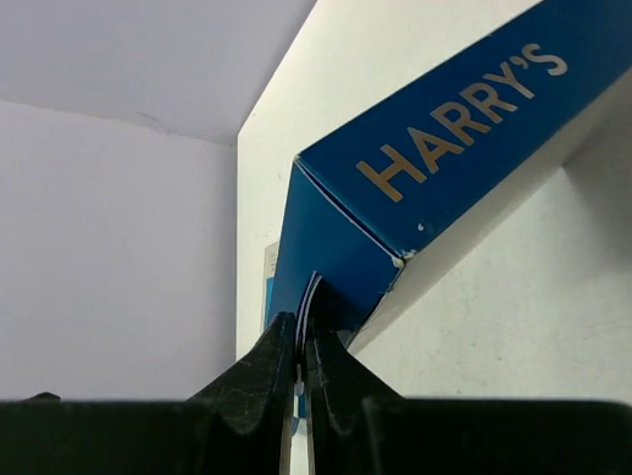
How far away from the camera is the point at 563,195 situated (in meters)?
0.266

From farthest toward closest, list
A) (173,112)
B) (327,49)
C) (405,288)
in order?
(173,112) > (327,49) > (405,288)

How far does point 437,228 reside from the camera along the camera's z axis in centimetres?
9.7

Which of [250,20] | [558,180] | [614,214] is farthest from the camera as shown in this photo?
[250,20]

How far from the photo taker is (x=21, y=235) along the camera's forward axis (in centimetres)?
71.6

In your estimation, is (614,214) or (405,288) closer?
(405,288)

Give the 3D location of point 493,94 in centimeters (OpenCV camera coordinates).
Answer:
(4.4, -3.5, 12.1)

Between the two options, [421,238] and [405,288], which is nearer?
[421,238]

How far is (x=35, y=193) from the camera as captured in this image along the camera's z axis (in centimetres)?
74.8

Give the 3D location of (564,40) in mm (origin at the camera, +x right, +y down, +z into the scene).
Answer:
(68, -54, 135)

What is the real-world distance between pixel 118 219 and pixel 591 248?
724 mm

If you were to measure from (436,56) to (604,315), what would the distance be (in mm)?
241

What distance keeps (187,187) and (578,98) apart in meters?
0.811

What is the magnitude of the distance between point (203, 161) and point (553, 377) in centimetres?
76.9

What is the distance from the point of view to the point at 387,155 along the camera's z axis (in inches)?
4.18

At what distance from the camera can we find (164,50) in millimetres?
707

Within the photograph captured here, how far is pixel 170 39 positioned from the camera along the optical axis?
2.258 feet

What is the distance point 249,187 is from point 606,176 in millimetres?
616

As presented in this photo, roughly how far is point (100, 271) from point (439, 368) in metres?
0.599

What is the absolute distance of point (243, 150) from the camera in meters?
0.864

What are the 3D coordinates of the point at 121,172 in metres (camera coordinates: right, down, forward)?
(-0.338, -0.112, 0.826)

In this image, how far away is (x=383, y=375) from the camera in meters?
0.391
